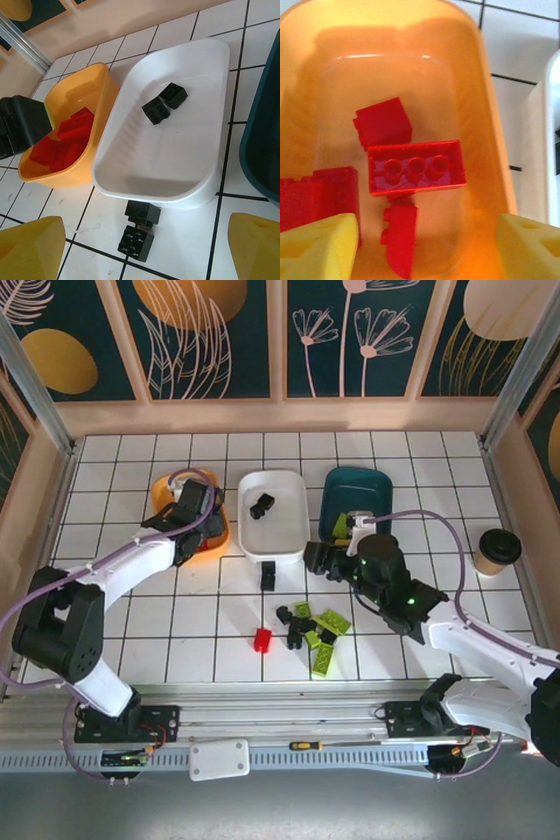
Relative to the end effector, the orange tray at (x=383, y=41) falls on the left.
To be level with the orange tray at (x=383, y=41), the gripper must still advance 18 centimeters.
